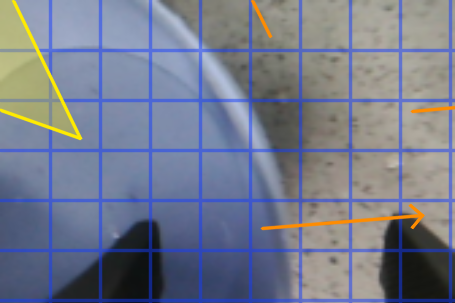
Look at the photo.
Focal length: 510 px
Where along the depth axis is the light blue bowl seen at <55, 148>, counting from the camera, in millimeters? approximately 180 mm
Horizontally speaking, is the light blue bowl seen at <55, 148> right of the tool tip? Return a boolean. false
